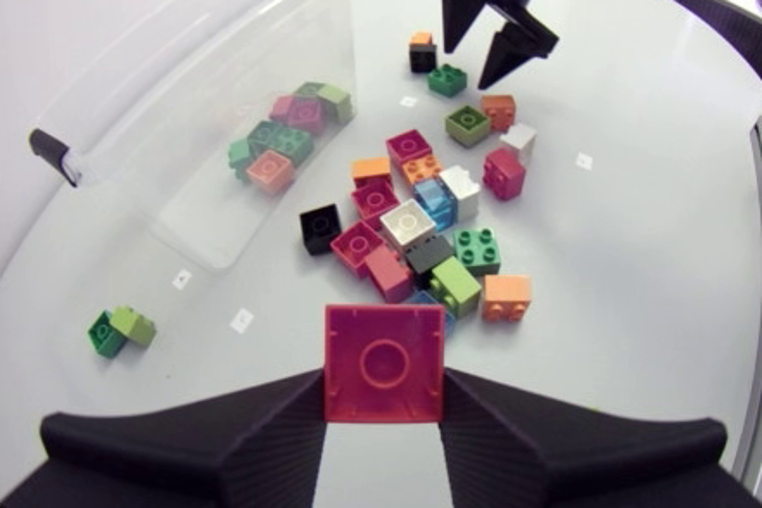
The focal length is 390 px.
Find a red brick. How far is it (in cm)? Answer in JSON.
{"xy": [384, 358], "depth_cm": 10.4}
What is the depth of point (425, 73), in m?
0.420
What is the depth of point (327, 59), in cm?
30.5
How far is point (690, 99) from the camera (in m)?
0.363
